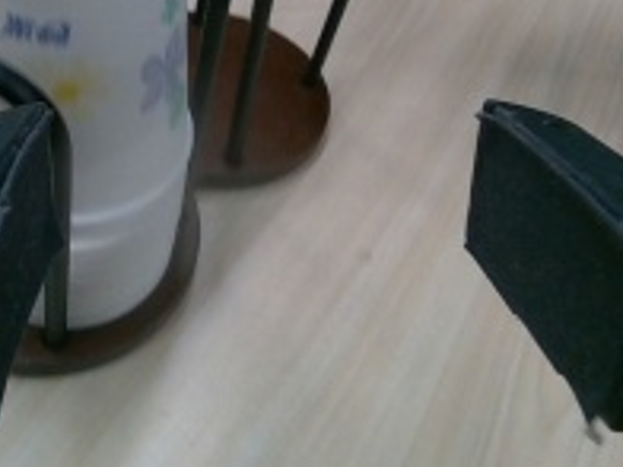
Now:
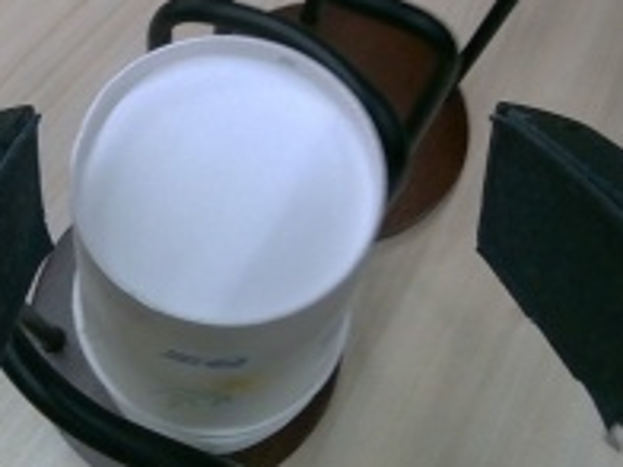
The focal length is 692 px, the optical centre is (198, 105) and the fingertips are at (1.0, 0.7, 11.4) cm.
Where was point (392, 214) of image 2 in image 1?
[238, 157]
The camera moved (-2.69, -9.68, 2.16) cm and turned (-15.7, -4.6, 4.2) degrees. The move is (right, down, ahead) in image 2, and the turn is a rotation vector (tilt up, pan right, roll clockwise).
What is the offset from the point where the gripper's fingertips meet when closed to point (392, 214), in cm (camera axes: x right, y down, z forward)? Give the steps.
In image 1: (238, 157)
Lens distortion: small
Without the rotation = (238, 157) rotated by (15.7, 4.6, -4.2) degrees = (292, -40)
Parallax in y = -40 - 214 = -254 px
Pixels from centre = -40 - 105 = -145 px
Depth = (focal length * move down - pixels from centre * move ahead) / parallax = (692 * (-9.68) - (-145) * 2.16) / (-254) = (-6698.56 - (-313.2)) / (-254) = -6385.36 / (-254) = 25.1 cm
Right of the camera = (x - centre x) * depth / focal length = (392 - 198) * 25.1 / 692 = 7.0 cm
Down from the camera = (y - centre y) * depth / focal length = (214 - 105) * 25.1 / 692 = 4.0 cm
From the fingertips = (right, down, depth) - fingertips = (7.0, 4.0, 25.1) - (1.0, 0.7, 11.4) = (6.0, 3.3, 13.7) cm
Is that point where the fingertips would close? no
